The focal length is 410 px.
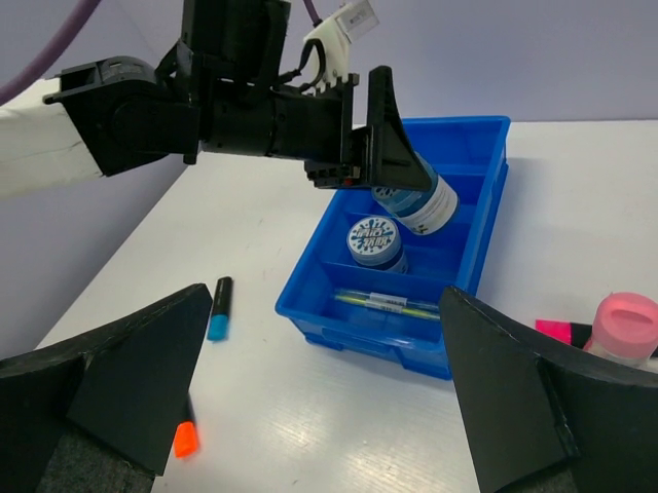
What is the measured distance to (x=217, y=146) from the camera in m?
0.307

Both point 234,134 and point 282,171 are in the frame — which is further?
point 282,171

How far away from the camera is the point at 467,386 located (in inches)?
4.63

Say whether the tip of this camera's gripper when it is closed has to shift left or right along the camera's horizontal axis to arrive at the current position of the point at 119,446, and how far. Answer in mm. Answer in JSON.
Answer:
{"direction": "left", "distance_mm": 44}

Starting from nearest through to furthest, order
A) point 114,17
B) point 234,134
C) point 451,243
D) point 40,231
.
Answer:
1. point 234,134
2. point 451,243
3. point 40,231
4. point 114,17

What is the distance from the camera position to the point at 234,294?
0.607 metres

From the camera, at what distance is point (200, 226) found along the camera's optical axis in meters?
0.744

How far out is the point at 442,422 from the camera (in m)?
0.401

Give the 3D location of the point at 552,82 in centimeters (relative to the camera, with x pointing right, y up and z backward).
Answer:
(30.9, 23.2, -57.5)

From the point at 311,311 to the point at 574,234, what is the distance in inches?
13.10

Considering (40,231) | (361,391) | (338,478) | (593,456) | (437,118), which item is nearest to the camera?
(593,456)

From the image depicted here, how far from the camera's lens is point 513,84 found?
600mm

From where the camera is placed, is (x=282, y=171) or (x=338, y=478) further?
(x=282, y=171)

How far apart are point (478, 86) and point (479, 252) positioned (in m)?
0.306

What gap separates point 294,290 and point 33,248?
0.541 metres

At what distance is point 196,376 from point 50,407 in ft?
1.670

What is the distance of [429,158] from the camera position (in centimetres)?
62.8

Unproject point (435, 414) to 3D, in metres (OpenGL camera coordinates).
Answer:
(0.099, -0.174, -0.408)

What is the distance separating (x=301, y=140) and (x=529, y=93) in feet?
1.454

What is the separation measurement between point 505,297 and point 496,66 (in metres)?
0.350

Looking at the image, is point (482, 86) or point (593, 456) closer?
point (593, 456)

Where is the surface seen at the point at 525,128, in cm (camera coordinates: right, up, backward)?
(29.2, 17.8, -62.3)

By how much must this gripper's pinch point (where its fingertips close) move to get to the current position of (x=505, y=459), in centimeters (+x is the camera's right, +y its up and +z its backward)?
(4.4, -3.0, 5.9)

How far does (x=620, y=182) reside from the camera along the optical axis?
50.6 centimetres

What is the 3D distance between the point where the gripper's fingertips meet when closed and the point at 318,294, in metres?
0.367

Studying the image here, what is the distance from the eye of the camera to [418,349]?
36.7 cm

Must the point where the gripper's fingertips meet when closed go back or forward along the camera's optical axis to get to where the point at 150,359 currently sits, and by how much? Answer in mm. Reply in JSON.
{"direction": "back", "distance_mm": 45}
